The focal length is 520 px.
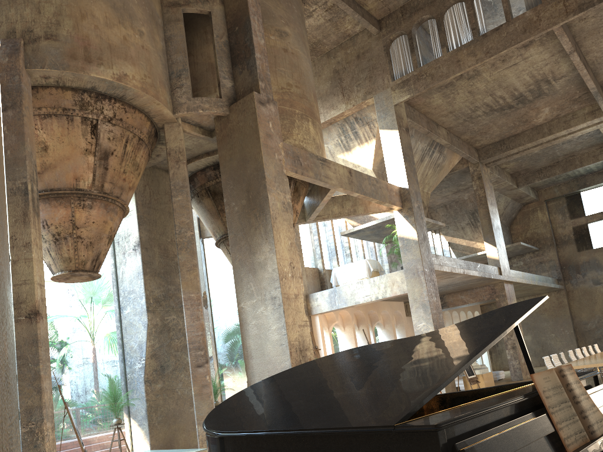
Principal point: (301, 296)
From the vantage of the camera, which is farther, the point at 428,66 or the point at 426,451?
the point at 428,66

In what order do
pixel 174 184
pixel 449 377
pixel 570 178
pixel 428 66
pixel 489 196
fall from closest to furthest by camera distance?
1. pixel 449 377
2. pixel 174 184
3. pixel 428 66
4. pixel 489 196
5. pixel 570 178

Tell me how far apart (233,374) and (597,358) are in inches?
1792

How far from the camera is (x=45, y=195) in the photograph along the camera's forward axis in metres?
8.40

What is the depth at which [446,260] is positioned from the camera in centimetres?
1647

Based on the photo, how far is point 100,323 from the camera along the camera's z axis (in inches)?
1816

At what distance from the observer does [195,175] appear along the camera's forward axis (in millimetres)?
11986

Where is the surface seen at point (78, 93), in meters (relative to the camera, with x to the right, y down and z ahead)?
(-3.52, -3.20, 8.18)

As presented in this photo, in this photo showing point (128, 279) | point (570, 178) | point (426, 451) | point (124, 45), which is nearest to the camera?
point (426, 451)

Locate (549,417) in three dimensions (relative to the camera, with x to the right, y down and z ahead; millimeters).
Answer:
(723, 354, 1507)

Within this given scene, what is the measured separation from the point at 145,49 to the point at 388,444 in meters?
9.25

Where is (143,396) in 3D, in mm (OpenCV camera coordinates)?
(-3256, 2089, 10697)

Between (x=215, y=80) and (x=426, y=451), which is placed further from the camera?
(x=215, y=80)

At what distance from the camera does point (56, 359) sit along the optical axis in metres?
42.3

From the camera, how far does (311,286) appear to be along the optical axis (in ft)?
59.6

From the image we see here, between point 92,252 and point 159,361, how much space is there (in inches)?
119

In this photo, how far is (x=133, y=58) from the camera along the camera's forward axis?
8.47 metres

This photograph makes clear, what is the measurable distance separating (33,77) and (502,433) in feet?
28.3

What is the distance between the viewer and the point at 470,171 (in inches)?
834

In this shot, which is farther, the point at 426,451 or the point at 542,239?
the point at 542,239

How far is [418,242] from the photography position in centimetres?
1460

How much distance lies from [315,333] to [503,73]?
32.4 feet

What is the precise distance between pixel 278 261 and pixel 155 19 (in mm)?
4940
